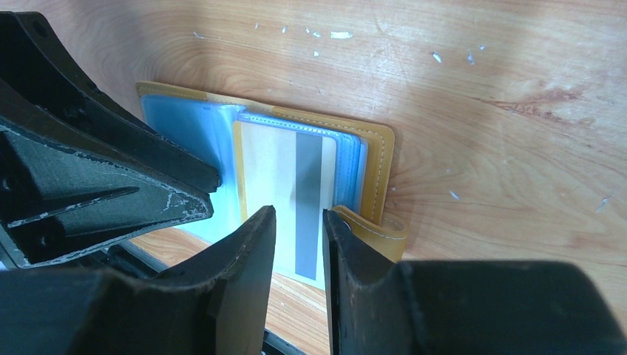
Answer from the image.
Work out how far pixel (304, 112) is from the camera's viewpoint. (Unit: cm) Answer: 14.6
Estimate depth: pixel (564, 87). (Unit: cm) Answer: 9.8
Depth estimate for pixel (65, 53), please. (Unit: cm) Answer: 16.0
Distance, pixel (304, 112) to pixel (564, 87), in cm? Answer: 9.5
So how far away from us is pixel (611, 256) in this picture, in cm? Answer: 11.0
distance from pixel (611, 256) to pixel (98, 24), in cm? Answer: 28.0
I'm wondering how far pixel (65, 53) is from pixel (185, 45). (Unit: cm) Answer: 6.0
What's the range from the camera to pixel (185, 45), in cm? Answer: 16.7
